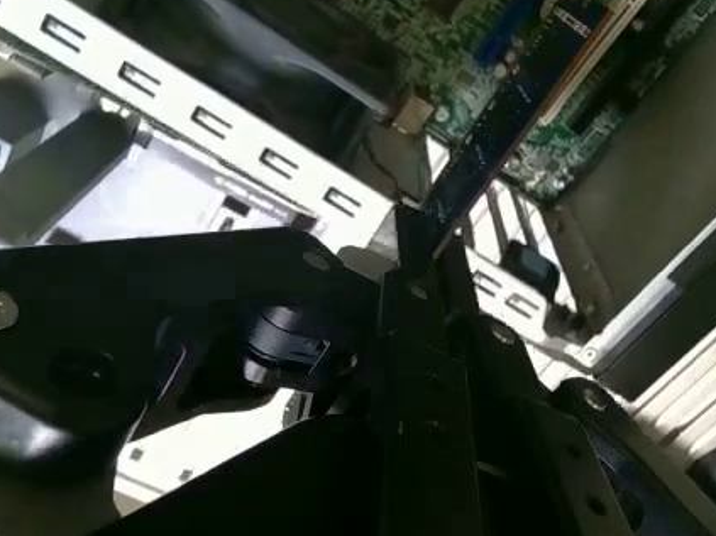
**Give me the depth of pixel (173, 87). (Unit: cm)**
18.9

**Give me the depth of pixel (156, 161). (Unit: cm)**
37.7

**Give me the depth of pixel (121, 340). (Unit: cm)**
7.8

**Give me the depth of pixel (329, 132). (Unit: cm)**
21.4

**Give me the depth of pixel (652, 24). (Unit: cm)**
31.3

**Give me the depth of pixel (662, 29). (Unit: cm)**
31.5

